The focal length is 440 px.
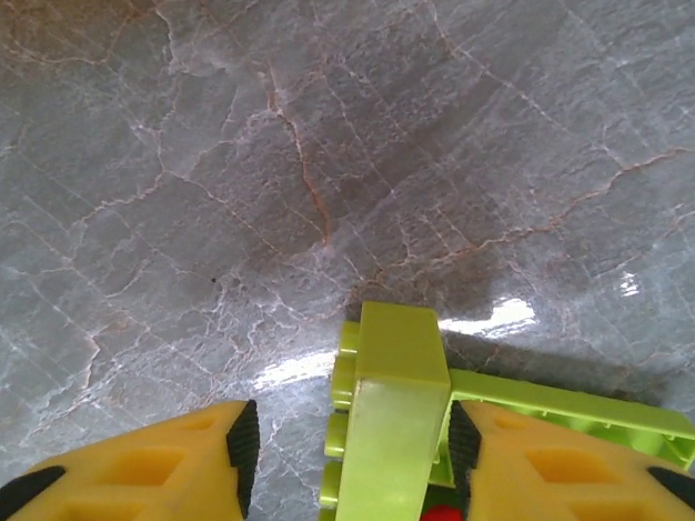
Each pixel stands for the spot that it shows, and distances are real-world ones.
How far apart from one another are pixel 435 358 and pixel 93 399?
109mm

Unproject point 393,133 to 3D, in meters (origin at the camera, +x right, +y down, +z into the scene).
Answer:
(0.010, -0.029, 0.098)

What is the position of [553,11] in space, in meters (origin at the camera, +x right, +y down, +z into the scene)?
(0.042, -0.051, 0.087)

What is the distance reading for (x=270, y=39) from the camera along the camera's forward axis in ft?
0.305

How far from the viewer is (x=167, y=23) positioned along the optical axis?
9.4cm

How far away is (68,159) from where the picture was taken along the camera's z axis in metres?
0.107

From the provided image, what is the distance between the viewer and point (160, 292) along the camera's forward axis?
4.68 inches

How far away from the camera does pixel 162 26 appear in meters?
0.094

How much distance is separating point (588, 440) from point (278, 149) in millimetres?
85

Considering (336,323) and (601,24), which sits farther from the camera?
(336,323)

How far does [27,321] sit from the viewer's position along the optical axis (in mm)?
126

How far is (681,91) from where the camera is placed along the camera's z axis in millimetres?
90

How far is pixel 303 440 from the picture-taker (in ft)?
0.440

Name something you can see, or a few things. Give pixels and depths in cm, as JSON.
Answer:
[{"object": "lime green brick", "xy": [398, 438], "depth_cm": 9.0}]

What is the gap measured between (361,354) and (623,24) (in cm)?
8.6

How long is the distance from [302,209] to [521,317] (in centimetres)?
6.3

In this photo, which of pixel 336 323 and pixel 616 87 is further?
pixel 336 323

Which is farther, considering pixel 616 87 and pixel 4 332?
pixel 4 332
